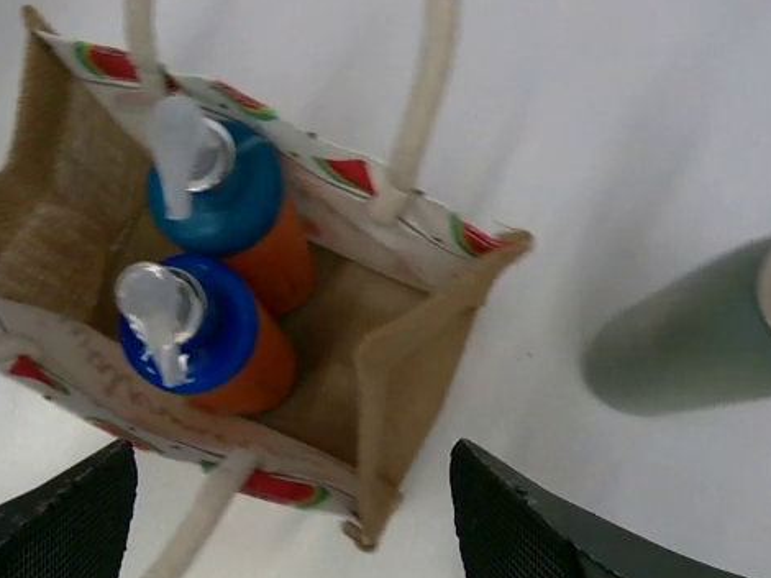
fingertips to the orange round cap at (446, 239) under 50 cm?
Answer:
I'd need a view that shows the orange round cap, and this one doesn't.
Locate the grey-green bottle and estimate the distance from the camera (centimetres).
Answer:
(701, 350), 24.4 cm
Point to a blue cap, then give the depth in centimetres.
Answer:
(200, 334), 23.1 cm
